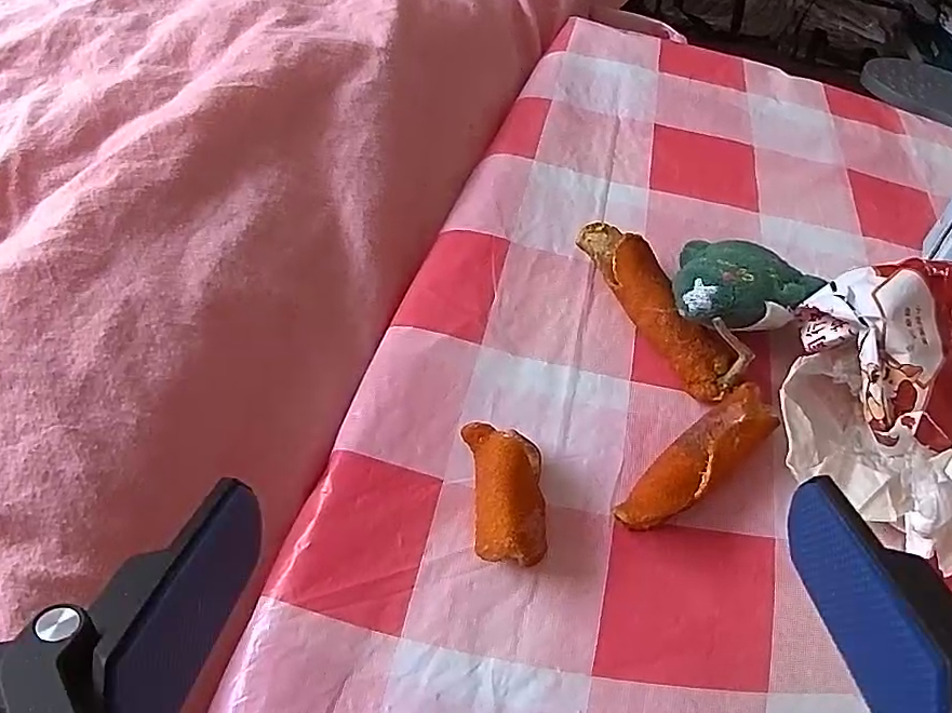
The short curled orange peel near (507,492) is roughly 2.1 centimetres across.
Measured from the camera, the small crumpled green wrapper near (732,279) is 23.1 centimetres away.
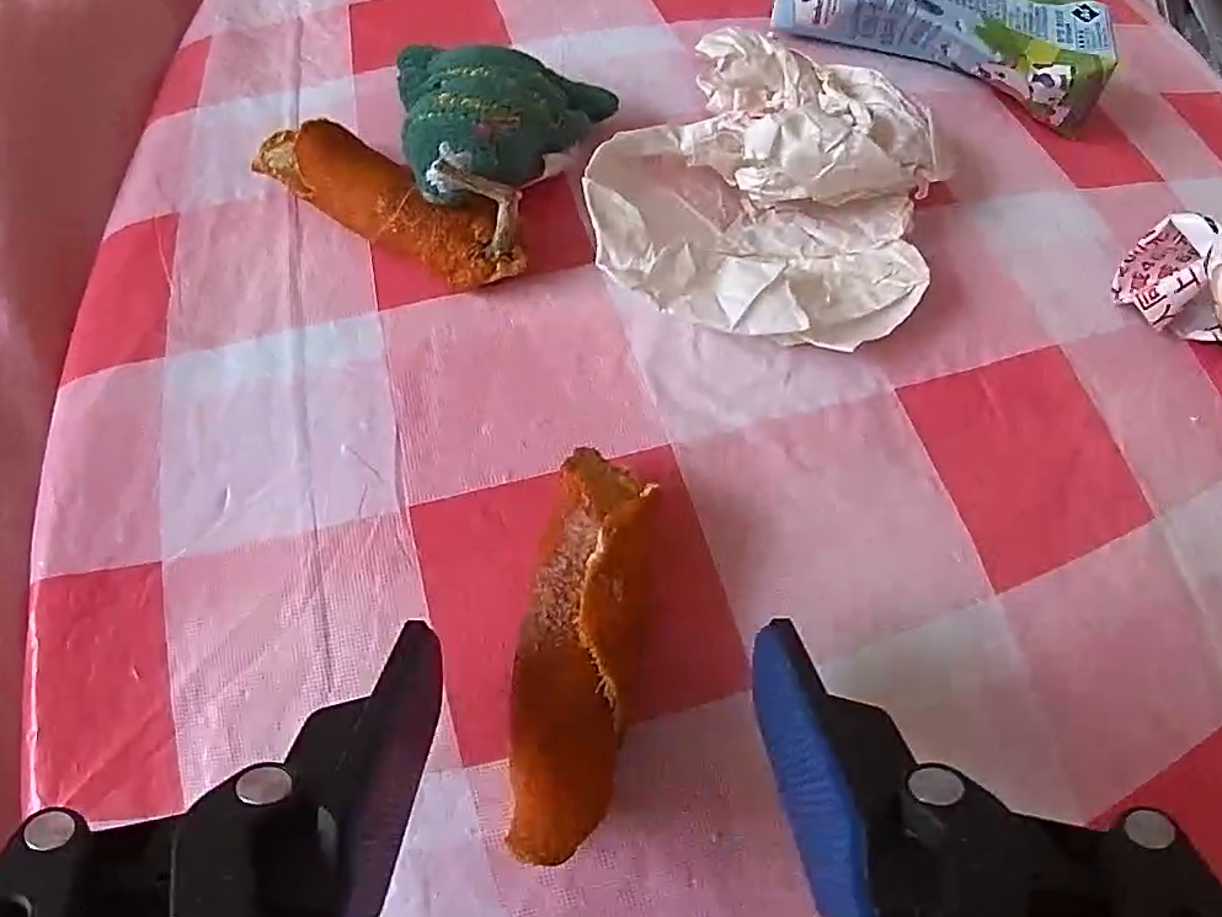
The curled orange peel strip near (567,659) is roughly 2.1 centimetres across.
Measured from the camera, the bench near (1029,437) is 16.5 centimetres away.
